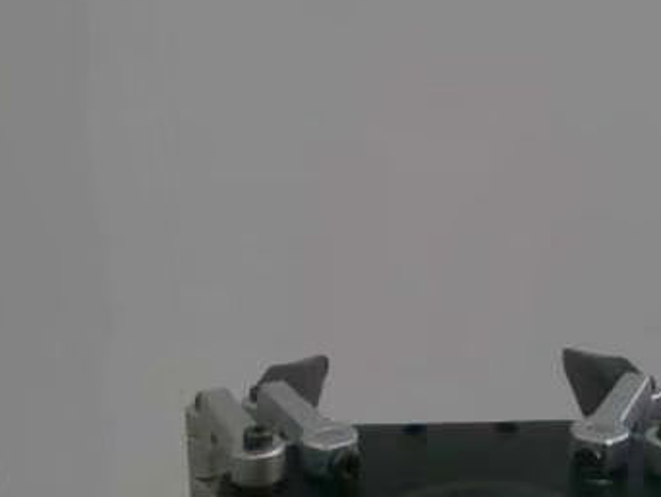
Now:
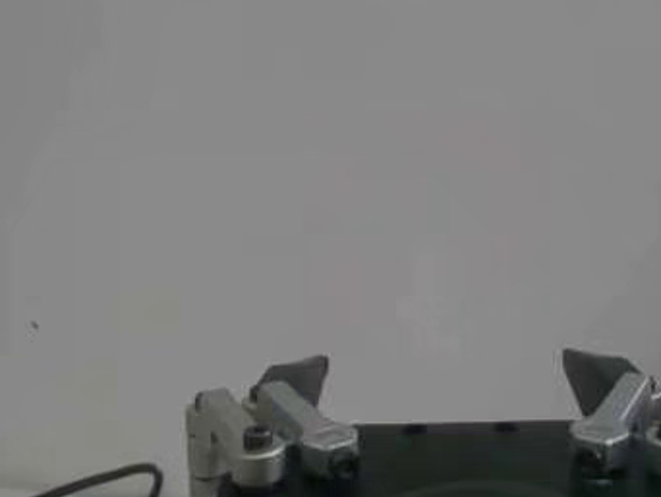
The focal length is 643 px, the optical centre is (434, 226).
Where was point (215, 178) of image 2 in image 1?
[252, 365]
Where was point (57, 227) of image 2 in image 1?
[102, 429]
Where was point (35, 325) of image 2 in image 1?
out of view
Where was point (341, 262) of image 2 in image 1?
hidden
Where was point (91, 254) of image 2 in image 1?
[136, 453]
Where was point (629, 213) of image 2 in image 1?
out of view
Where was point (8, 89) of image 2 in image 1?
[56, 301]
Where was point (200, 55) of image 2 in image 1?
[231, 249]
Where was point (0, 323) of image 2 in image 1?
out of view
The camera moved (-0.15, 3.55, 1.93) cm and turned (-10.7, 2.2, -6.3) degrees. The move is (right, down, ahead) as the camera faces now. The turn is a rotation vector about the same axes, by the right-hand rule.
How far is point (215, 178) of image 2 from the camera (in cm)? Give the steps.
Same point in image 1: (252, 365)
Lens distortion: small
Corrected for the turn = (252, 365) rotated by (10.7, -2.2, 6.3) degrees = (221, 222)
Parallax in y = 222 - 178 = 44 px
Pixels from centre = 222 - 226 = -4 px
Depth = (focal length * move down - pixels from centre * move ahead) / parallax = (643 * 3.55 - (-4) * 1.93) / 44 = (2282.65 - (-7.72)) / 44 = 2290.37 / 44 = 52.1 cm
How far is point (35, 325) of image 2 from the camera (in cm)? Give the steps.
Same point in image 1: out of view, so can't triangulate
Depth by eye: about 51.1 cm
